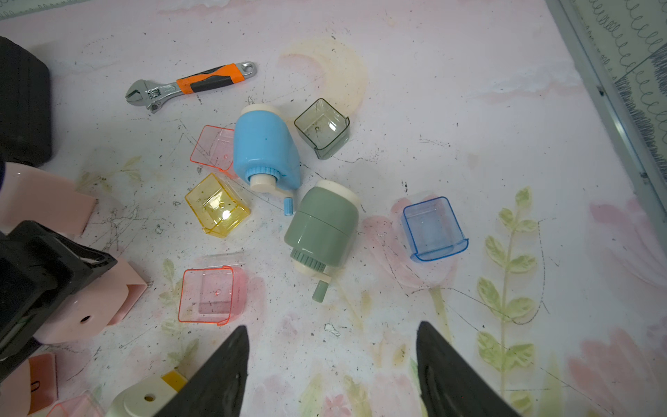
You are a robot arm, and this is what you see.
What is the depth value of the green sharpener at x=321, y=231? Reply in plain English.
The estimated depth of the green sharpener at x=321, y=231 from the camera is 199 mm.
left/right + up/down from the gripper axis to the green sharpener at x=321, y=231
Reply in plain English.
To center the green sharpener at x=321, y=231 on the tool axis, the gripper moves 8 mm to the left and 20 mm down.
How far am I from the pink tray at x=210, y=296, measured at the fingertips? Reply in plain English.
Distance from the fingertips to the pink tray at x=210, y=296: 238 mm.
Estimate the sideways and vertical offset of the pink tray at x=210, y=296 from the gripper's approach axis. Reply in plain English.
Aligning the claw with the pink tray at x=210, y=296 in the end effector's frame takes 145 mm to the left and 129 mm down.
